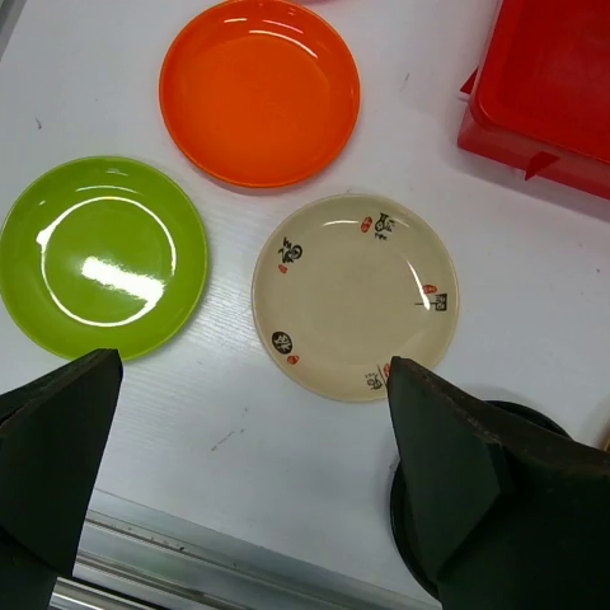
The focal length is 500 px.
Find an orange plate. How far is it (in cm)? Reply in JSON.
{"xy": [259, 92], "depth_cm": 37.9}
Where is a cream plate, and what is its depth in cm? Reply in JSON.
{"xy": [355, 296], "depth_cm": 37.1}
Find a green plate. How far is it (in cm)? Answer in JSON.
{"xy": [102, 257], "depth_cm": 36.4}
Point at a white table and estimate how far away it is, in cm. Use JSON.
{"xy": [576, 292], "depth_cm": 38.2}
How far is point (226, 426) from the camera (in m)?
0.362
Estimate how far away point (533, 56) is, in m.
0.396
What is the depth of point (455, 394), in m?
0.108
